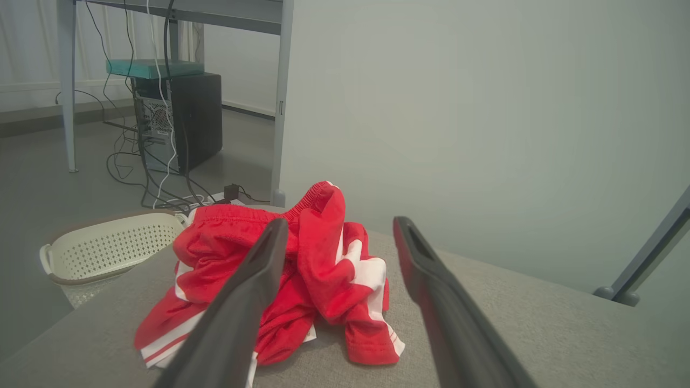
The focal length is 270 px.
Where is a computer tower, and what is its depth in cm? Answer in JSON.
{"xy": [190, 90], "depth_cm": 122.7}
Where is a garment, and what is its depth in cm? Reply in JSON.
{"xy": [334, 283], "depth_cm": 22.1}
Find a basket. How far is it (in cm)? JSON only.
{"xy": [97, 251], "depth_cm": 73.7}
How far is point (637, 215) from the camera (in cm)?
58.2
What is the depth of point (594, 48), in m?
0.49
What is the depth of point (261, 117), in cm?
283.7
